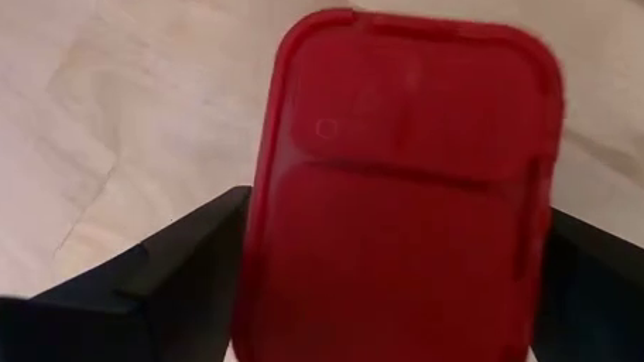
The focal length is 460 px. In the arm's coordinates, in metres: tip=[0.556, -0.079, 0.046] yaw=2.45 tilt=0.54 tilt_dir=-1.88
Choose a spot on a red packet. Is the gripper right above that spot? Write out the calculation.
Red packet: pixel (401, 195)
Spot straight below the gripper: (376, 208)
Error right in the image: about 0.008 m
Error up in the image: about 0.003 m
Image right, in the arm's axes = (cos(yaw), sin(yaw)) = (cos(2.45), sin(2.45)) = (-0.770, 0.638)
Image up, in the arm's axes = (-sin(yaw), cos(yaw)) = (-0.638, -0.770)
Move = error right * image right + error up * image up = 0.008 * (-0.770, 0.638) + 0.003 * (-0.638, -0.770) = (-0.008, 0.003) m
Goal = tip + move = (0.556, -0.079) + (-0.008, 0.003) = (0.548, -0.076) m
Length of the move = sqrt((-0.008)^2 + 0.003^2) = 0.009 m
Lined up (within 0.02 m)? 0.009 < 0.02, so yes
